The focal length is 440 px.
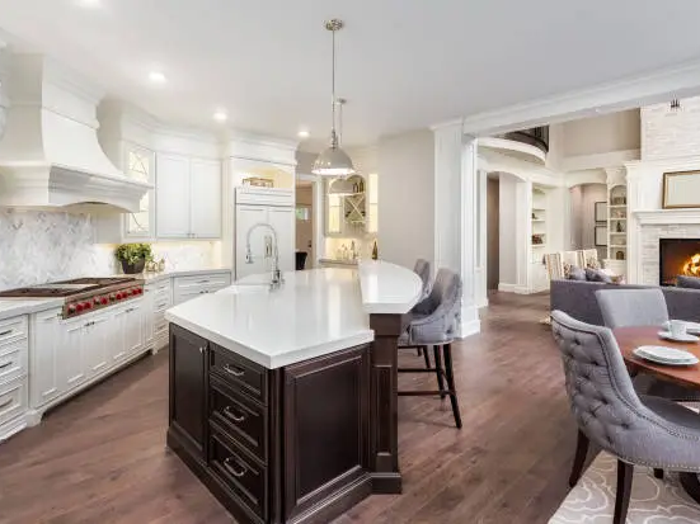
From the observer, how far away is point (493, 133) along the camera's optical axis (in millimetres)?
5449

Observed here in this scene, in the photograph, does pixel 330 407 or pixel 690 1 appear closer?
pixel 330 407

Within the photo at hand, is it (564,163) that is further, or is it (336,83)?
(564,163)

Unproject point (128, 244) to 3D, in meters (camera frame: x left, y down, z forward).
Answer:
(2.57, -0.21, 5.21)

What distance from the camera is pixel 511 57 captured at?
11.8 ft

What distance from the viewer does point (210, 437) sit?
2.32 metres

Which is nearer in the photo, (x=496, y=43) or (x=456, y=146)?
(x=496, y=43)

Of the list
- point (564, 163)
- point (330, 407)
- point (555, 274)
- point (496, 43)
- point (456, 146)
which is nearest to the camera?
point (330, 407)

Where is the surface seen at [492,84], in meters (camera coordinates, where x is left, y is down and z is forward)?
(-1.39, -1.73, 4.23)

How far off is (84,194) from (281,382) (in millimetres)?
3130

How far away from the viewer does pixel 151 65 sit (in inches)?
151

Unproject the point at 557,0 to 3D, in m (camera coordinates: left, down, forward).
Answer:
(-1.31, -1.65, 2.73)

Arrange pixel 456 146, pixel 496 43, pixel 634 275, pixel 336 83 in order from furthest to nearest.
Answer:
pixel 634 275, pixel 456 146, pixel 336 83, pixel 496 43

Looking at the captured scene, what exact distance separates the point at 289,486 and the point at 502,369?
3.06 metres

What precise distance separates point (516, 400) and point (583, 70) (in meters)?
2.95

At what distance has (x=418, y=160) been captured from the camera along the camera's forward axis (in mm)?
6018

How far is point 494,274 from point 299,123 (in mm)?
6710

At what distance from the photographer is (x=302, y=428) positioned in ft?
6.31

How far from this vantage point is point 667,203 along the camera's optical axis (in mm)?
8035

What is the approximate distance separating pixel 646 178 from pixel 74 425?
9609mm

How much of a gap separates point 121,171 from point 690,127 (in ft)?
30.1

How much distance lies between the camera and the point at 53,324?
11.3ft

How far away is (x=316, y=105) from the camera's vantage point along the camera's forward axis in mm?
4953
